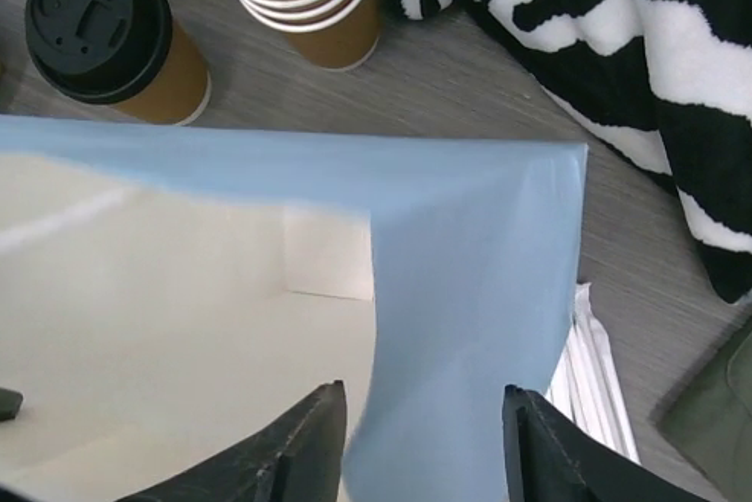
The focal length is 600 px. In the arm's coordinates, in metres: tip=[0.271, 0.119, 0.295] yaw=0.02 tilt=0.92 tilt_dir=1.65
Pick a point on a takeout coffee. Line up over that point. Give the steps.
Takeout coffee: at (107, 38)
Going straight down, the gripper lands at: (465, 370)
Offset right in the image ≈ -0.204 m
Offset up in the image ≈ 0.194 m
Image right, in the arm's axes = (cos(yaw), sin(yaw)) = (cos(0.02), sin(0.02)) = (1.000, 0.020)
Image up, in the arm's axes = (-sin(yaw), cos(yaw)) = (-0.020, 1.000)
Move = offset right * image right + offset up * image up = -0.204 * (1.000, 0.020) + 0.194 * (-0.020, 1.000) = (-0.208, 0.190) m
New position = tip + move = (0.271, 0.119) + (-0.208, 0.190) = (0.063, 0.309) m
Length of the move = sqrt((-0.208)^2 + 0.190^2) = 0.282 m
Lined up to begin with (within 0.02 m)? 0.282 >= 0.02, so no
